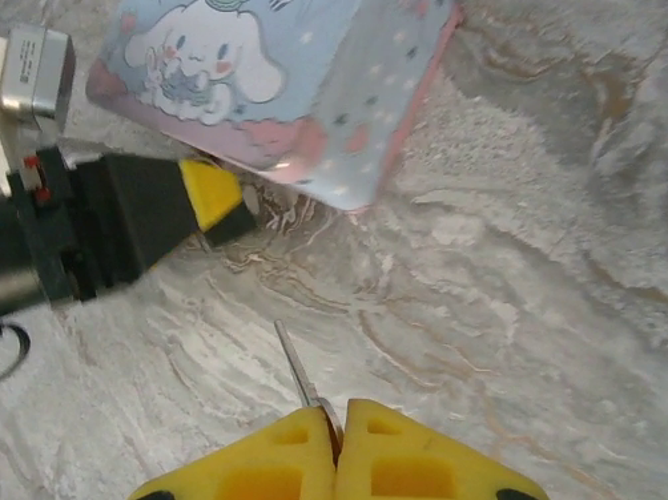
spatial distance pixel (200, 9) to pixel (610, 72) (cm) = 19.3
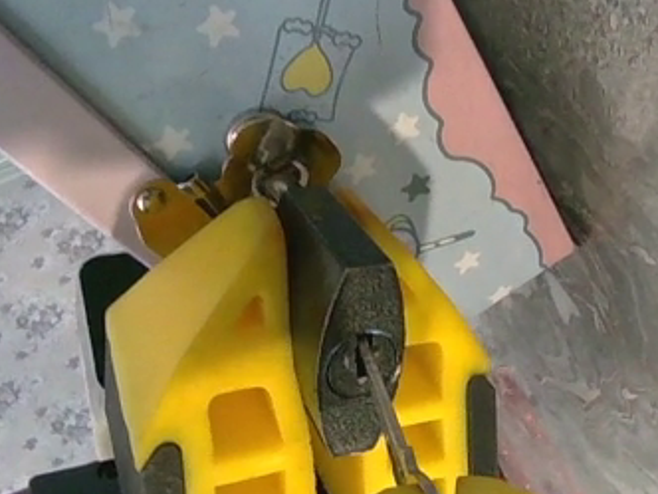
spatial distance pixel (595, 248) to pixel (500, 262) (cm) = 2.4
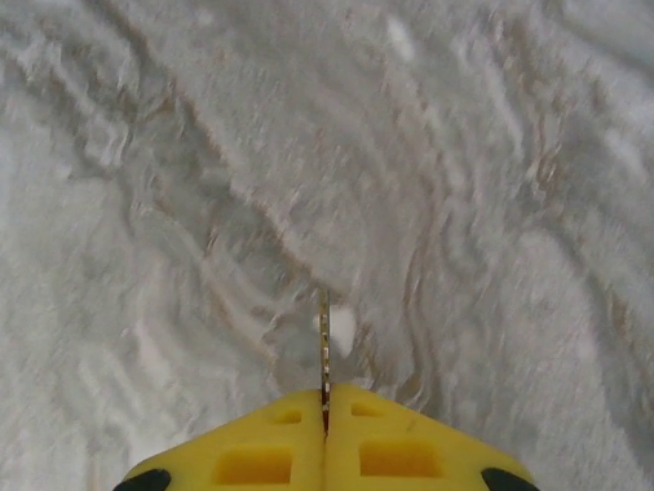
spatial distance pixel (5, 483) to pixel (601, 346) (cm) = 26.5
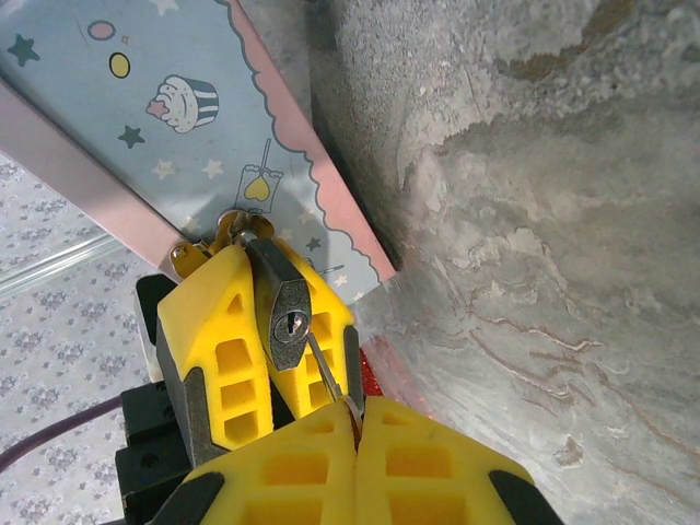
spatial distance pixel (421, 488) to pixel (199, 361) (cm) = 8.2
